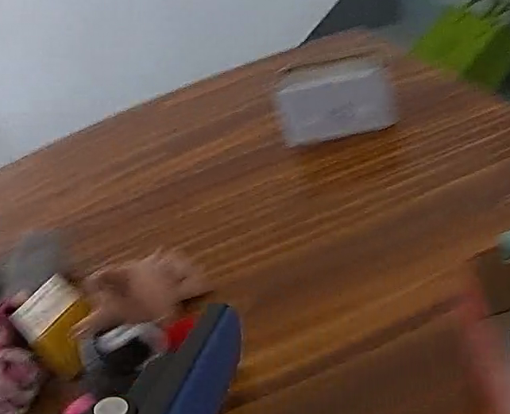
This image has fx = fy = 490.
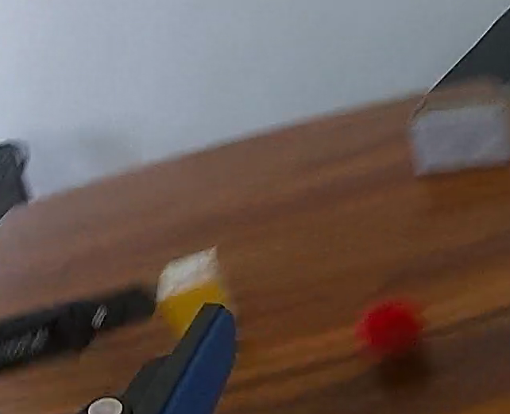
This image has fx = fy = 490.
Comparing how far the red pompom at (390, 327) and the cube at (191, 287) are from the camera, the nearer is the red pompom.
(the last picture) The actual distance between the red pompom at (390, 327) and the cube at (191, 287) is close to 0.159 m.
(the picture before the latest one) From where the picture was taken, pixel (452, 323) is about 0.251 m away.
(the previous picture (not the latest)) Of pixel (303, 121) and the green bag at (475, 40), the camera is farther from the green bag at (475, 40).
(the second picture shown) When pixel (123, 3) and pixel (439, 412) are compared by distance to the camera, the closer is pixel (439, 412).
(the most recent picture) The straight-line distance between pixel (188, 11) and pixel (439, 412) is 1.857 m.
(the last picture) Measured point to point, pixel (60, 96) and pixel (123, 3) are 0.512 m apart.
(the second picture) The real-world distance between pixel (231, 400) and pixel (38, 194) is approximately 2.264 m.
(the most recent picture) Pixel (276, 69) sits 1.889 m from the camera.
